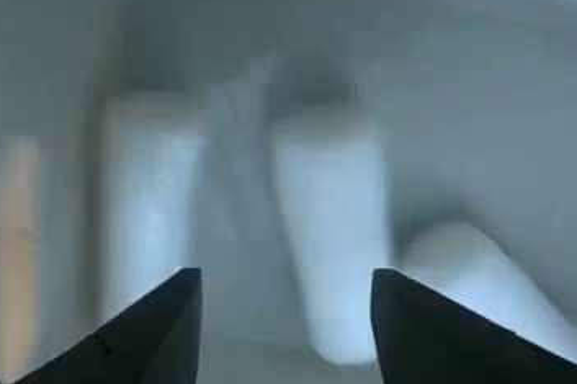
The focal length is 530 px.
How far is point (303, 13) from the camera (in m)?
0.139
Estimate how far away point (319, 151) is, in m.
0.146
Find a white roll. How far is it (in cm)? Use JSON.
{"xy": [327, 159], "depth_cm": 14.7}
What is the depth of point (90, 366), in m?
0.064
